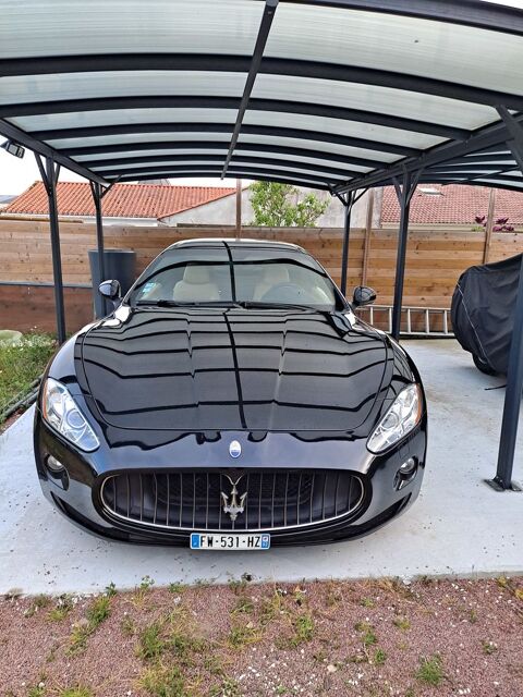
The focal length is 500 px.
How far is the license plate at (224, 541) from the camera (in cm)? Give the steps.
Edge pixels: (189, 541), (270, 542)
Real size ~ 28.6 cm
Size in the image = sqrt((270 - 189)**2 + (542 - 541)**2) = 81 px
Distance = focal length * real size / size in the image = 500 * 28.6 / 81 = 176.5 cm
